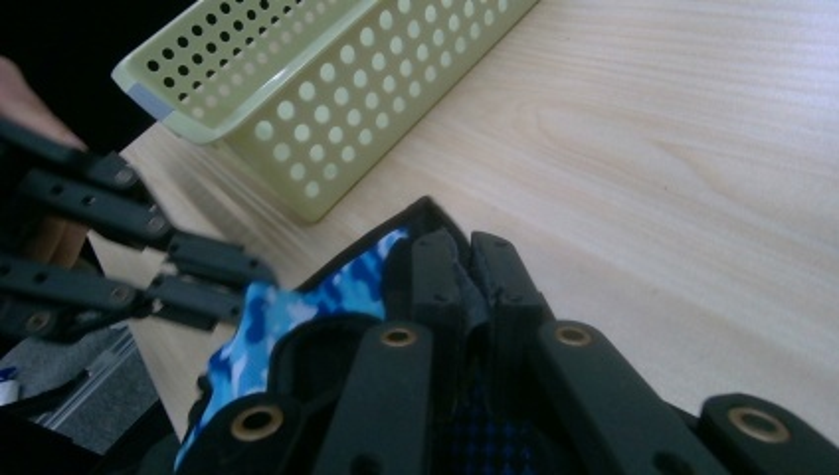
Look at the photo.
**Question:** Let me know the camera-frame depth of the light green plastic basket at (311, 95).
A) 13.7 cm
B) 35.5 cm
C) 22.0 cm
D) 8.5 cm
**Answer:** C

